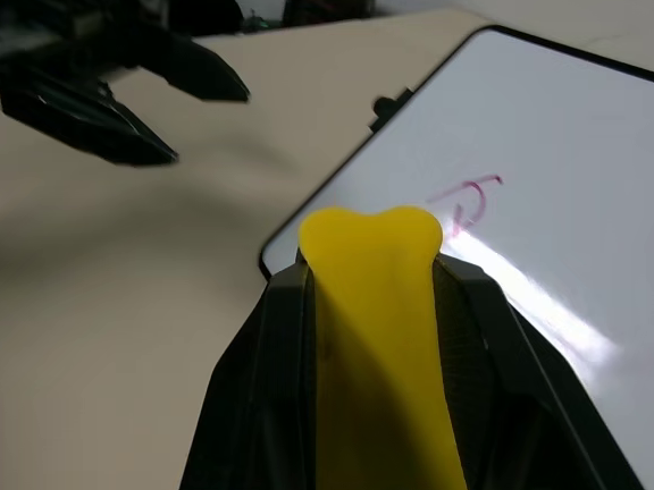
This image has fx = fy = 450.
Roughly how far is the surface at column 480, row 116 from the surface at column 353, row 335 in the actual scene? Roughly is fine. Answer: 183 millimeters
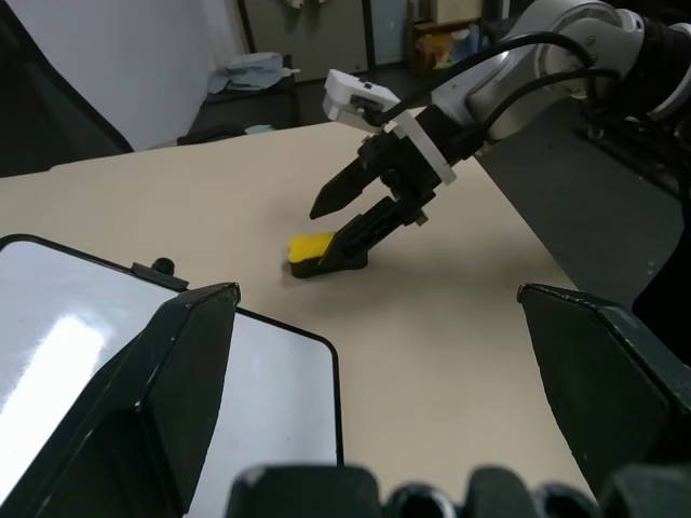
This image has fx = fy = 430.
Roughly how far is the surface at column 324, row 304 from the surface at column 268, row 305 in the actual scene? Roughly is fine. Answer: 43 millimeters
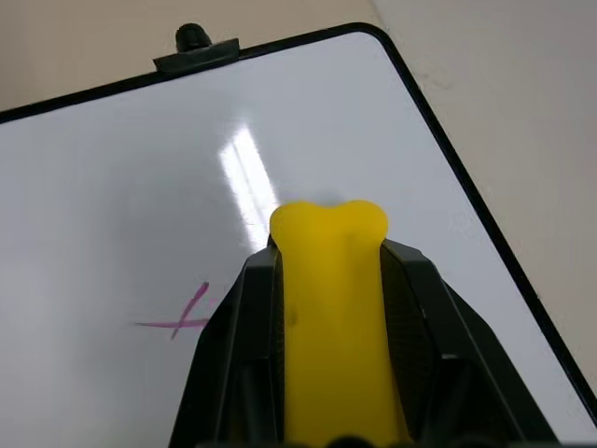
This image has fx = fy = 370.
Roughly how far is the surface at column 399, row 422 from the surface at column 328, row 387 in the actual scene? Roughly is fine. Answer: 16 millimeters
